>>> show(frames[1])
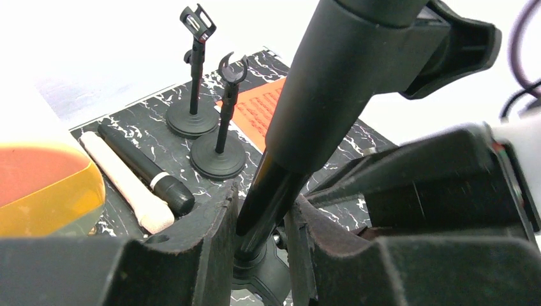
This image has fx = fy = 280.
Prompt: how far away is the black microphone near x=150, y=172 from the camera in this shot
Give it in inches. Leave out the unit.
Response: 18.2

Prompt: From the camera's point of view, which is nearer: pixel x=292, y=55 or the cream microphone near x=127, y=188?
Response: cream microphone near x=127, y=188

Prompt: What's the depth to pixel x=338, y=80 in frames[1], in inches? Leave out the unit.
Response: 2.7

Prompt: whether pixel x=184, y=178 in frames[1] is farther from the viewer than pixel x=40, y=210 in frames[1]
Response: Yes

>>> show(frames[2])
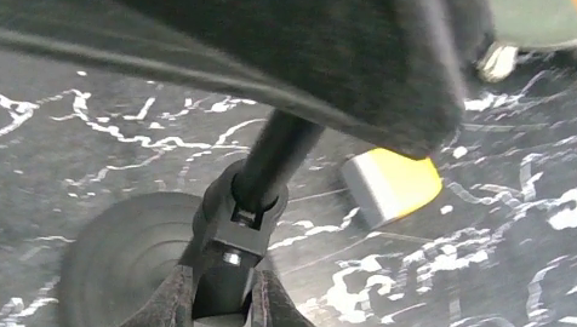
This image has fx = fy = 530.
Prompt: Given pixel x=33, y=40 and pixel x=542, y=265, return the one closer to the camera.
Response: pixel x=33, y=40

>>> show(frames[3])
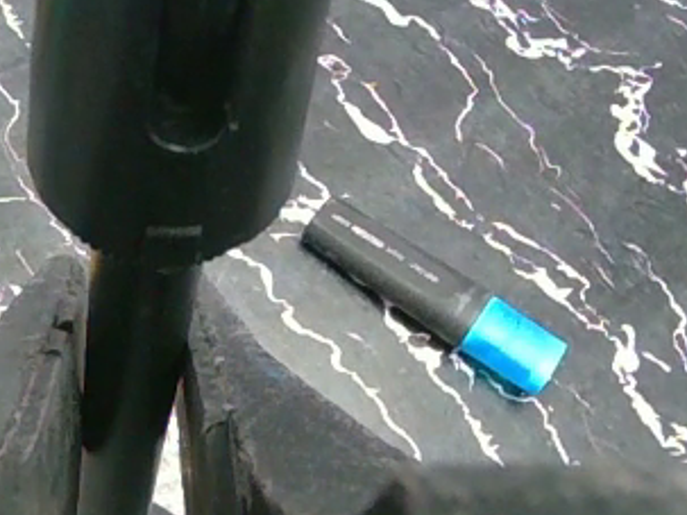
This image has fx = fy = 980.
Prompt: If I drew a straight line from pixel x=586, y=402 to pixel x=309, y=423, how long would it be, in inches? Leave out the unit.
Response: 12.9

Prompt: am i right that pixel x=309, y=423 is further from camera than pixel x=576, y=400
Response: No

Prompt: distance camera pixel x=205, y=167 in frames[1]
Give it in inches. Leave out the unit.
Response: 20.4

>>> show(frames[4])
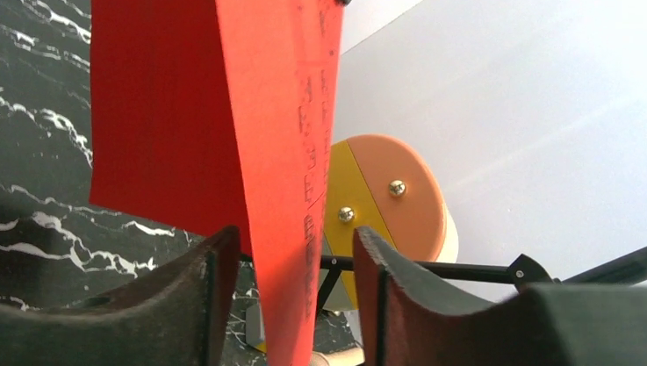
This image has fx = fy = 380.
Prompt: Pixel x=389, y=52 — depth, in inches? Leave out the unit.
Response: 32.3

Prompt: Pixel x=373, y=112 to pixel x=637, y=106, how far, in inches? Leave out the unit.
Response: 17.5

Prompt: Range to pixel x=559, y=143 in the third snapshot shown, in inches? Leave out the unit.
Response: 18.4

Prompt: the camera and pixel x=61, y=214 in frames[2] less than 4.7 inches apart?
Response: No

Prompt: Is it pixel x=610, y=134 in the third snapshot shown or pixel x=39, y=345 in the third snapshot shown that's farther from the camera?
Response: pixel x=610, y=134 in the third snapshot shown

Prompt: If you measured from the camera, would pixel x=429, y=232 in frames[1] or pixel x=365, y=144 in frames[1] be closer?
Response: pixel x=429, y=232 in frames[1]

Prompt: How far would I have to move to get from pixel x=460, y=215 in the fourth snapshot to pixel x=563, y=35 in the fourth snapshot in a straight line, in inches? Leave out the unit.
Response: 14.9

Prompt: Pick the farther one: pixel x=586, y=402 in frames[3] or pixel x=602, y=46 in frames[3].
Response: pixel x=602, y=46 in frames[3]

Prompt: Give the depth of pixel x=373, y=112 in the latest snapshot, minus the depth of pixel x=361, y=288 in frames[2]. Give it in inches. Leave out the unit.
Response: 19.6

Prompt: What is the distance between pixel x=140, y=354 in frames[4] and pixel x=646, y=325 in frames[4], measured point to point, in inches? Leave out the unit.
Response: 2.6

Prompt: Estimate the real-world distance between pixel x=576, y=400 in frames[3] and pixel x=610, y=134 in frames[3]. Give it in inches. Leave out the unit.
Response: 5.4

